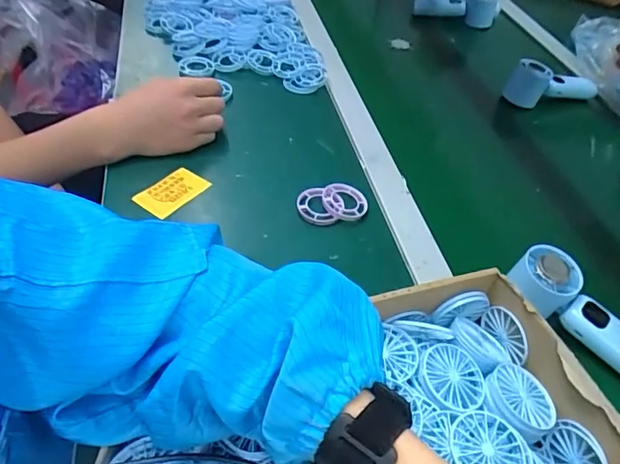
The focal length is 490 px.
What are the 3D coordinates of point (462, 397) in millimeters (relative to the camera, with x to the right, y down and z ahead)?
(111, 120, 358)

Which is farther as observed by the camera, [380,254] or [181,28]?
[181,28]

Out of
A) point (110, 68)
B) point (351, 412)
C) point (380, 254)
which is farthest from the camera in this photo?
point (110, 68)

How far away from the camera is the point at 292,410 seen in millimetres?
250

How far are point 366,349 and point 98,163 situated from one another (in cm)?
40.3

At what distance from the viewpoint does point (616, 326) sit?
42.8cm

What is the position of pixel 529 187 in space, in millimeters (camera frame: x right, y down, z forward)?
(373, -77, 813)

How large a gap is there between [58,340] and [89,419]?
0.225ft

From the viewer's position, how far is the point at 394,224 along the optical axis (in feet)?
1.723

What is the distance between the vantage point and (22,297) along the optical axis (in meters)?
0.230

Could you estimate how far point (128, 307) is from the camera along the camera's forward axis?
26.9 cm

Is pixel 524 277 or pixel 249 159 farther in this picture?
pixel 249 159

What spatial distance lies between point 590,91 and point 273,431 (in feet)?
2.496

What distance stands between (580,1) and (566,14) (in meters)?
0.037

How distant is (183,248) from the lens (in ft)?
0.977

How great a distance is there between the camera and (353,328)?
27.7cm

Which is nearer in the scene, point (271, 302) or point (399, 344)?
point (271, 302)

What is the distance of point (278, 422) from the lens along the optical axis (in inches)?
9.92

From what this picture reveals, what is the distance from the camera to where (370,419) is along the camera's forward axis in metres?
0.251

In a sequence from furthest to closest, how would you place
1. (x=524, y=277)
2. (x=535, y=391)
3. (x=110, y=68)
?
(x=110, y=68)
(x=524, y=277)
(x=535, y=391)

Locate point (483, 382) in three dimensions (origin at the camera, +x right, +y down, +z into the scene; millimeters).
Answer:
(130, 112, 368)

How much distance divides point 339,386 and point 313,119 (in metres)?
0.454

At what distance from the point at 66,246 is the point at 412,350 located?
248mm
